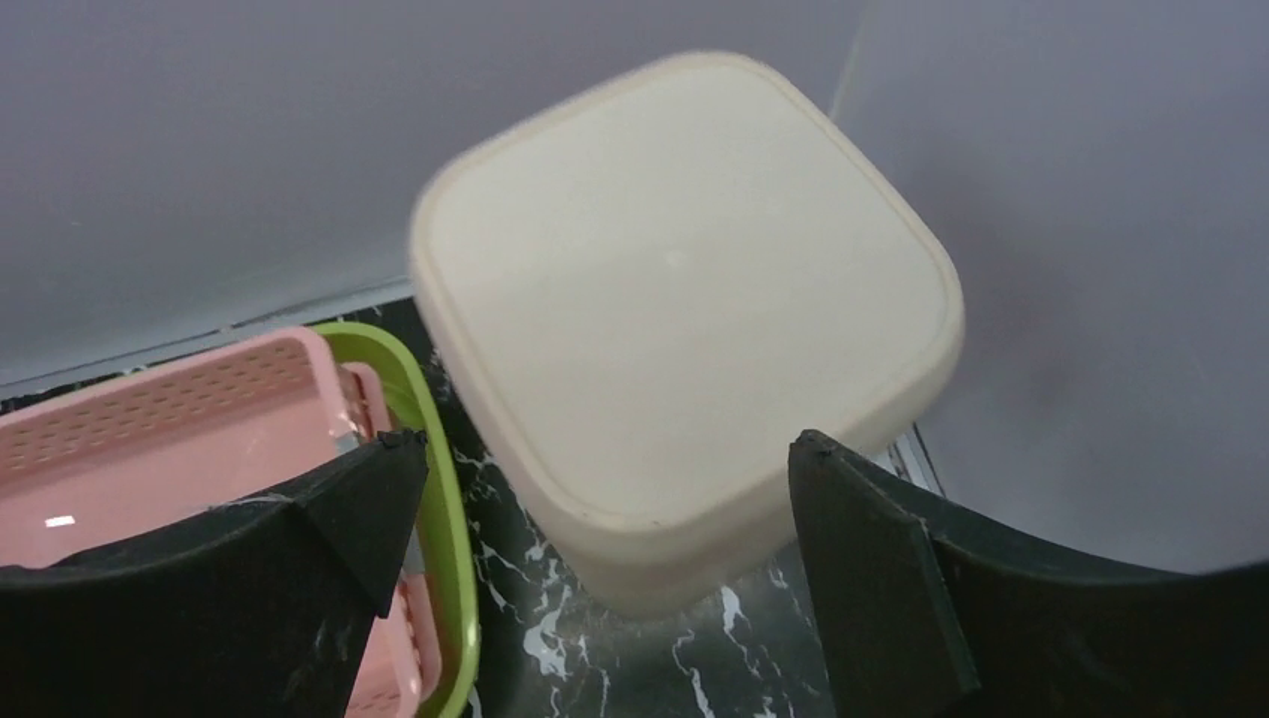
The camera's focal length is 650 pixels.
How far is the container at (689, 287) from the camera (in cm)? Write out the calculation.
True size ≈ 17.5 cm
Edge pixels: (482, 436), (892, 190)
Apparent size = √((892 − 482)² + (436 − 190)²) = 478 px
Distance from the camera = focal length × true size ÷ apparent size = 650 × 17.5 ÷ 478 = 23.8 cm
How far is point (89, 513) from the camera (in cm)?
39.6
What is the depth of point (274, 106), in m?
0.380
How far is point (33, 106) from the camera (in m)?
0.343
